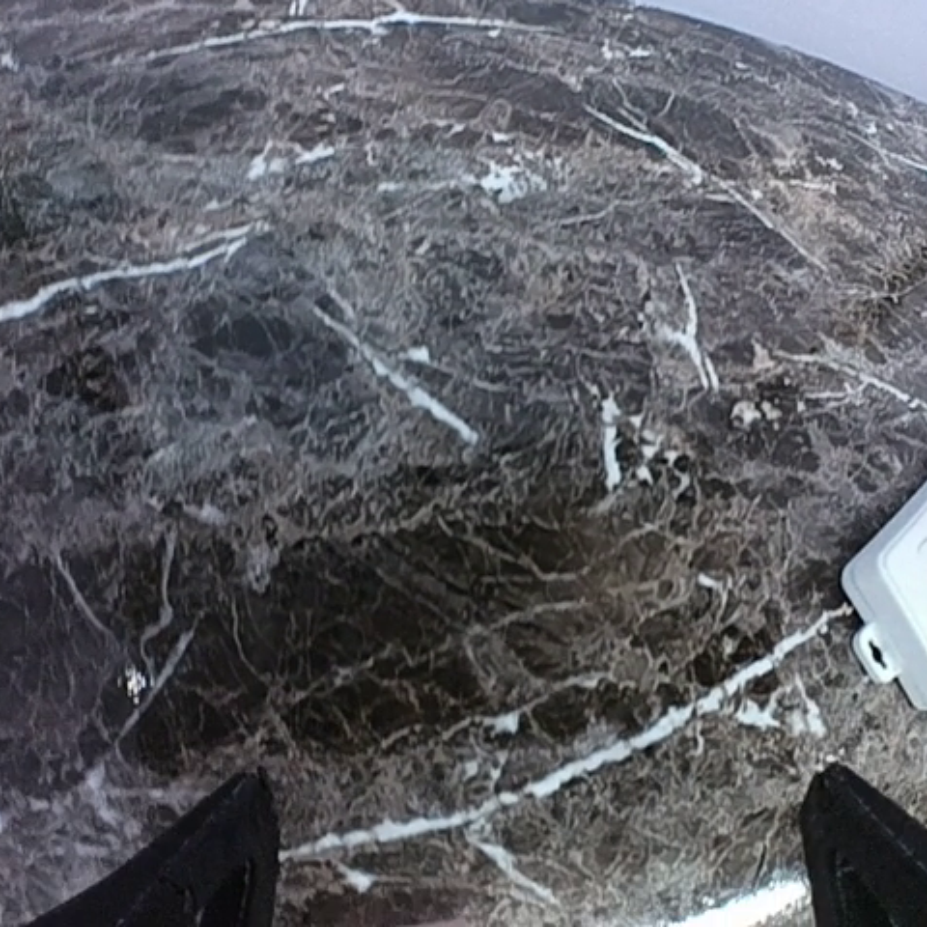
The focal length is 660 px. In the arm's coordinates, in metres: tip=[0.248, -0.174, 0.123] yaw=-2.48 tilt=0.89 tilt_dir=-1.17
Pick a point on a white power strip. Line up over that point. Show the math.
White power strip: at (926, 636)
Where the gripper would land: (437, 781)
Gap right in the image: about 0.189 m
Gap up in the image: about 0.042 m
Image right, in the arm's axes = (cos(yaw), sin(yaw)) = (cos(-2.48), sin(-2.48)) = (-0.789, -0.614)
Image up, in the arm's axes = (-sin(yaw), cos(yaw)) = (0.614, -0.789)
Move = gap right * image right + gap up * image up = 0.189 * (-0.789, -0.614) + 0.042 * (0.614, -0.789) = (-0.123, -0.149) m
New position = tip + move = (0.248, -0.174) + (-0.123, -0.149) = (0.125, -0.323) m
Distance to move = sqrt((-0.123)^2 + (-0.149)^2) = 0.193 m
Lined up before the move (within 0.02 m)? 0.193 >= 0.02, so no
